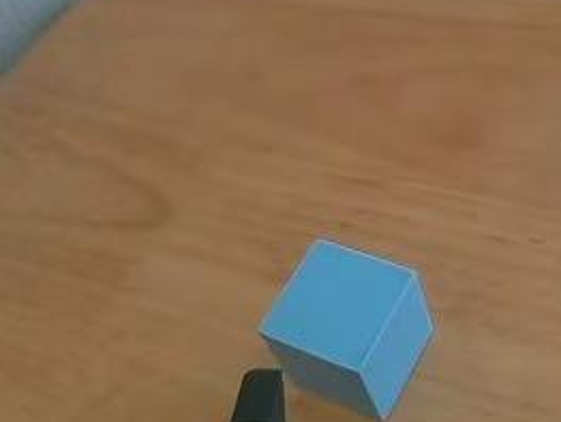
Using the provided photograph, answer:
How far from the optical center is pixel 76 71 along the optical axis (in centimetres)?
35.4

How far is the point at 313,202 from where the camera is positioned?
0.274m

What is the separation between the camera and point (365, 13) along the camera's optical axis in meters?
0.324

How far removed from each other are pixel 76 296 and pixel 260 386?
0.129m

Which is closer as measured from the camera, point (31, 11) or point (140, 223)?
point (140, 223)

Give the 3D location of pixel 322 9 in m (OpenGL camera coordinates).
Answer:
(0.017, 0.080, -0.333)

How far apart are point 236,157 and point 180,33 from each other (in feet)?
0.263

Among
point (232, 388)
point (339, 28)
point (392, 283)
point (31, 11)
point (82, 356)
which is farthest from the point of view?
point (31, 11)

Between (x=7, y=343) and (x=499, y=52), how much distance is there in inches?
7.45

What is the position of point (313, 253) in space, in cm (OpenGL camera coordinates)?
(0.9, -1.1, -22.3)

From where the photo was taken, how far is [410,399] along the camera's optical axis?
0.731 ft

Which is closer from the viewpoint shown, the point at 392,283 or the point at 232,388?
the point at 392,283

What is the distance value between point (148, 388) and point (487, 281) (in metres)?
0.102

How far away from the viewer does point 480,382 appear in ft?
0.718

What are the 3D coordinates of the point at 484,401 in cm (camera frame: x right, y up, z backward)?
(5.3, -5.0, -21.6)

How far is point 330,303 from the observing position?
211 millimetres

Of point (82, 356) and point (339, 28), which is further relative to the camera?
point (339, 28)

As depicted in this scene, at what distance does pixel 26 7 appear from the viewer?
0.392 meters

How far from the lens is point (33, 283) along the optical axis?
289 millimetres

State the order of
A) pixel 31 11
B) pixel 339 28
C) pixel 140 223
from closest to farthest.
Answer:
pixel 140 223
pixel 339 28
pixel 31 11

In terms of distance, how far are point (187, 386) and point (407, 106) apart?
119 mm

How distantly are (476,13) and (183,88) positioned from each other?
115 mm

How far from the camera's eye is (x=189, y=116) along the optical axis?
1.039ft
